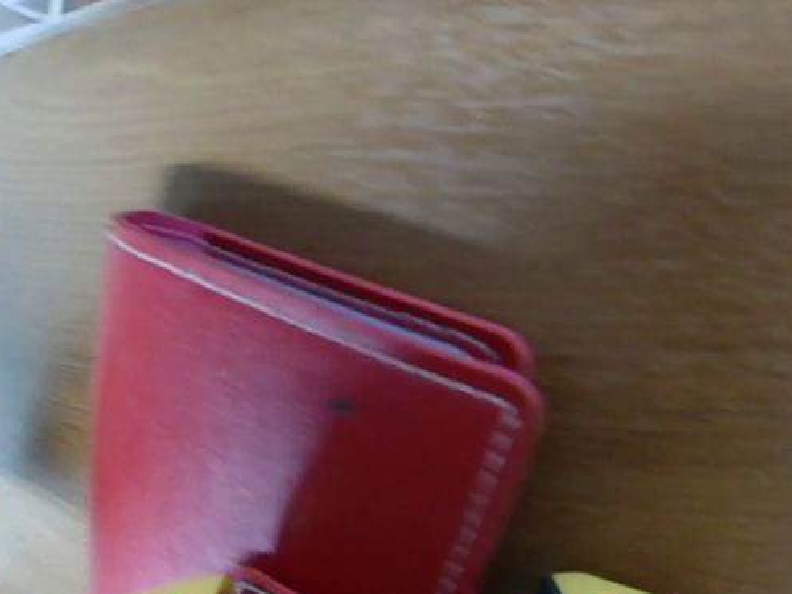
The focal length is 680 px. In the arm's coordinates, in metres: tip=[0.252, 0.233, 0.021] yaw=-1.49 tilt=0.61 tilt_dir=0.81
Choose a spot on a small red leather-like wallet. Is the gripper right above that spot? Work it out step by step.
Small red leather-like wallet: at (316, 435)
Going straight down, the gripper lands at: (430, 584)
Offset right in the image ≈ -0.014 m
Offset up in the image ≈ 0.023 m
Image right, in the arm's axes = (cos(yaw), sin(yaw)) = (cos(-1.49), sin(-1.49)) = (0.081, -0.997)
Image up, in the arm's axes = (-sin(yaw), cos(yaw)) = (0.997, 0.081)
Move = offset right · image right + offset up · image up = -0.014 · (0.081, -0.997) + 0.023 · (0.997, 0.081) = (0.022, 0.016) m
Target = tip + move = (0.252, 0.233) + (0.022, 0.016) = (0.274, 0.249) m
Length of the move = √(0.022² + 0.016²) = 0.027 m
Lined up (within 0.02 m)? 0.027 ≥ 0.02, so no
